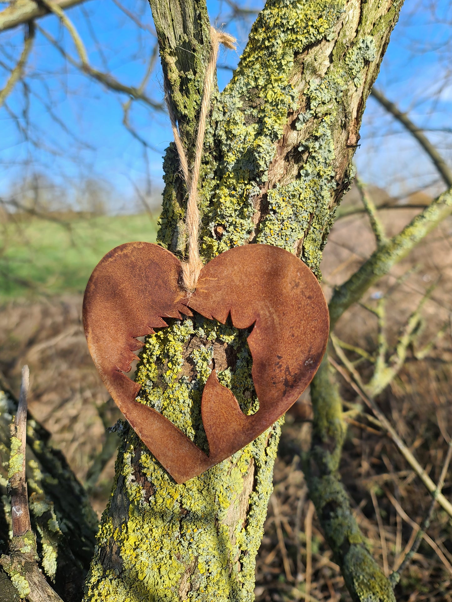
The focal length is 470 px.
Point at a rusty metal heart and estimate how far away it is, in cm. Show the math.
Pixel: (215, 296)
Opposite edges: (85, 331), (325, 344)
Span in pixels = √((325 - 85)² + (344 - 331)²) = 240 px
Physical span ≈ 10.0 cm
Distance from the camera = focal length × physical span / span in pixels = 470 × 10.0 / 240 = 19.6 cm
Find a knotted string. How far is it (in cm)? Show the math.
Pixel: (193, 177)
Opposite edges: (184, 287), (211, 27)
Span in pixels = √((211 - 184)² + (287 - 27)²) = 261 px
Physical span ≈ 10.8 cm
Distance from the camera = focal length × physical span / span in pixels = 470 × 10.8 / 261 = 19.4 cm
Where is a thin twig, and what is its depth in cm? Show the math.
Pixel: (15, 461)
Opposite edges: (17, 535), (24, 366)
Span in pixels = √((24 - 17)² + (535 - 366)²) = 169 px
Physical span ≈ 7.6 cm
Distance from the camera = focal length × physical span / span in pixels = 470 × 7.6 / 169 = 21.1 cm
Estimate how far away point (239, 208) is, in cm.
20.1
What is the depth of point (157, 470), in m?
0.20
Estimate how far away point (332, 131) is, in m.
0.20
